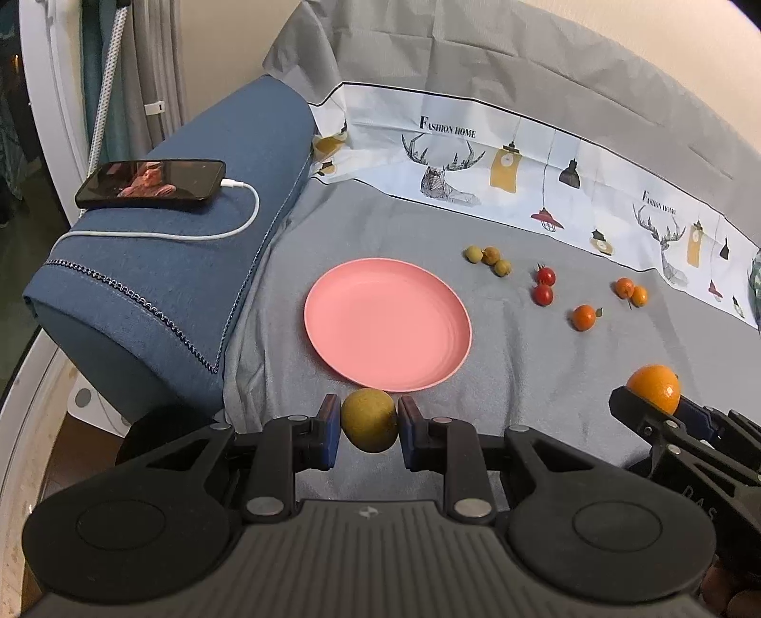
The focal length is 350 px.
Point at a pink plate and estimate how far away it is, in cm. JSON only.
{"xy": [381, 320], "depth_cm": 43.3}
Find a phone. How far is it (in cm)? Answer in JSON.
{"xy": [178, 183], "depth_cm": 29.5}
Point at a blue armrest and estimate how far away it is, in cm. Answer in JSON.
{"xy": [143, 314], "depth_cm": 23.2}
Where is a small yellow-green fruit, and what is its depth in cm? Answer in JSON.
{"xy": [492, 256], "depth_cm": 54.1}
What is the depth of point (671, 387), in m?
0.145
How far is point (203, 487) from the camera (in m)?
0.062
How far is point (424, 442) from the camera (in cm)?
9.8
